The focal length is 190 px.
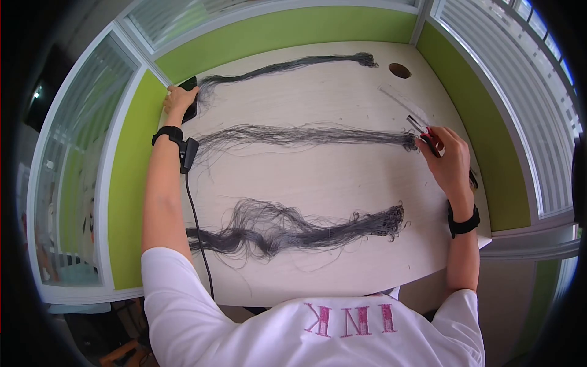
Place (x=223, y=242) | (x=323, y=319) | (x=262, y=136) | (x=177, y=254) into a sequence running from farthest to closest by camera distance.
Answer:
1. (x=262, y=136)
2. (x=223, y=242)
3. (x=323, y=319)
4. (x=177, y=254)

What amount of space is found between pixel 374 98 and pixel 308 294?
402mm

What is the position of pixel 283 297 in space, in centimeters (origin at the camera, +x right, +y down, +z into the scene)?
(-3.2, 20.1, 27.8)

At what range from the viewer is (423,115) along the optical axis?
335 mm

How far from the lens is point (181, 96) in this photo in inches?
12.88

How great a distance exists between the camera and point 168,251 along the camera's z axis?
0.169 m

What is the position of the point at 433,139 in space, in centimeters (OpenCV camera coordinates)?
(22.1, -6.8, 25.2)

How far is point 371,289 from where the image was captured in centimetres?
26.4

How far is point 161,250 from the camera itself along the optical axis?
0.531ft

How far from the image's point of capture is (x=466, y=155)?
196 mm

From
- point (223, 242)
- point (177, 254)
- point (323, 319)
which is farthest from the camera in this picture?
point (223, 242)

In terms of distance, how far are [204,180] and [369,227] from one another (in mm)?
319

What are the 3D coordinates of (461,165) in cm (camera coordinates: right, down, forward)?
(23.0, -2.1, 19.6)

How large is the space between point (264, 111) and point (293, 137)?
9.0 cm

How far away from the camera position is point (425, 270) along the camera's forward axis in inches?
10.11

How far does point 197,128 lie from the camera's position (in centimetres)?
37.8

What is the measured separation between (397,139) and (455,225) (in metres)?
0.195

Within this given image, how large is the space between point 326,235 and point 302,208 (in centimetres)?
6.0

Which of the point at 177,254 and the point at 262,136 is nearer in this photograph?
the point at 177,254

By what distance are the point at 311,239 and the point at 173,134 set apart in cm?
30.4

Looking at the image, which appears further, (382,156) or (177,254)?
(382,156)

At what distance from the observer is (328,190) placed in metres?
0.317
